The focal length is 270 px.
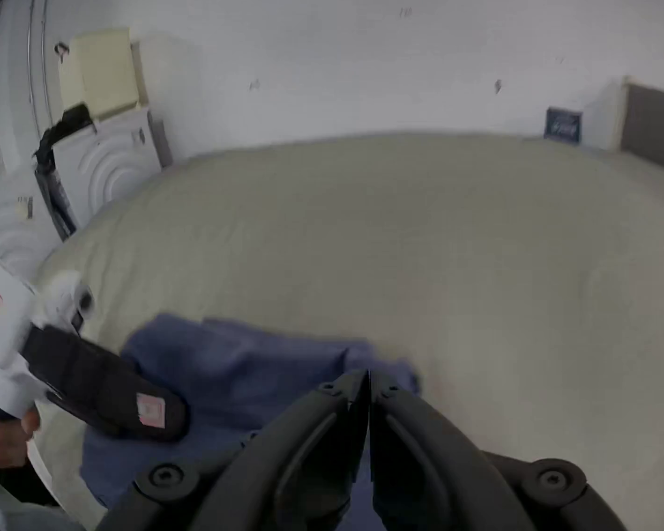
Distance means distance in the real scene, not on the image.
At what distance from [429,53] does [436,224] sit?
84.3 cm

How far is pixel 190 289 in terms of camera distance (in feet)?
0.93

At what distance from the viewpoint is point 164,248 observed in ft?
1.25

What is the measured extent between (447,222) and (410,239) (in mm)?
62

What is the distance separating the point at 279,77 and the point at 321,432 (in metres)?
1.18

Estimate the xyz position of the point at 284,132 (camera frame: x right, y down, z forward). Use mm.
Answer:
(-215, -561, 1039)

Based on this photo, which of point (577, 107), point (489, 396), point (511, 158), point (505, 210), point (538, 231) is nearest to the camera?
point (489, 396)

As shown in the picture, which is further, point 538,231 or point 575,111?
point 575,111

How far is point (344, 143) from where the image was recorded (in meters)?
0.79

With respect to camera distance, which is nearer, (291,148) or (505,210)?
(505,210)

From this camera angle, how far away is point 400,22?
26.05 inches

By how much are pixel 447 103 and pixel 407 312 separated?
94.6 centimetres

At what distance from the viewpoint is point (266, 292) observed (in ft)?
0.85

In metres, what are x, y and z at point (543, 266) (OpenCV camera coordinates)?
(0.216, 0.003, 0.215)

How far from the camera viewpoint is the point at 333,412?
0.08 metres

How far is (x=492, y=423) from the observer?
13.0 centimetres

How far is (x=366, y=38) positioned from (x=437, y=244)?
92.6 centimetres

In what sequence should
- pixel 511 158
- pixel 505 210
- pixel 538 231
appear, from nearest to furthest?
pixel 538 231 → pixel 505 210 → pixel 511 158

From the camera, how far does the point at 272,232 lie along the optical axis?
35.6 cm

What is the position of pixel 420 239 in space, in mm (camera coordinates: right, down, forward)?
(99, -30, 288)

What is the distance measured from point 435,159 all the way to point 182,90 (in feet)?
4.12

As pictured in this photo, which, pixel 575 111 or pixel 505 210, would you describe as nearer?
pixel 505 210

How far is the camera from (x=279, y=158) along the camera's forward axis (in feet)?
2.43
